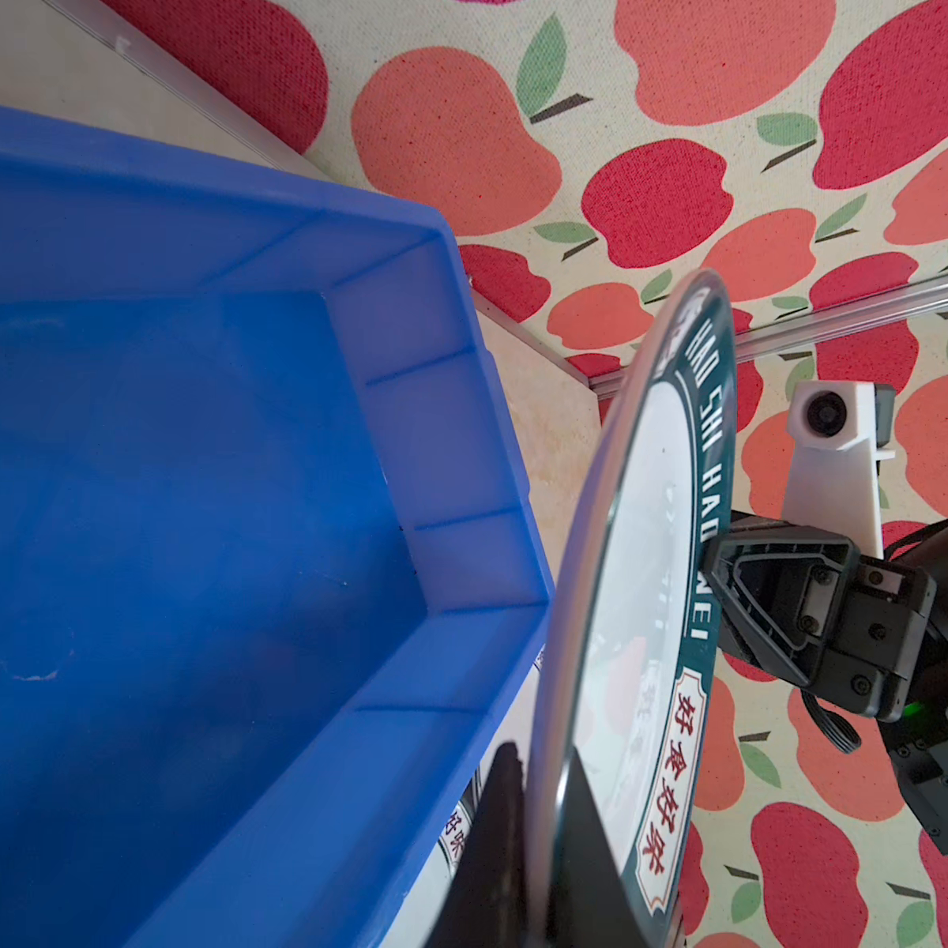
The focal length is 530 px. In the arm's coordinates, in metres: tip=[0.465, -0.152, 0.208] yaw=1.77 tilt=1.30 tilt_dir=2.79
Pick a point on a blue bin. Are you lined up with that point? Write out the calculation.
Blue bin: at (168, 577)
Where the gripper would land if it went straight down: (22, 777)
Offset right in the image ≈ 0.024 m
Offset up in the image ≈ 0.069 m
Image right, in the arm's axes = (cos(yaw), sin(yaw)) = (cos(1.77), sin(1.77)) = (-0.198, 0.980)
Image up, in the arm's axes = (-sin(yaw), cos(yaw)) = (-0.980, -0.198)
Move = offset right × image right + offset up × image up = 0.024 × (-0.198, 0.980) + 0.069 × (-0.980, -0.198) = (-0.072, 0.010) m
Goal = tip + move = (0.465, -0.152) + (-0.072, 0.010) = (0.393, -0.142) m
Length of the move = √((-0.072)² + 0.010²) = 0.073 m
Lined up (within 0.02 m)? 0.073 ≥ 0.02, so no
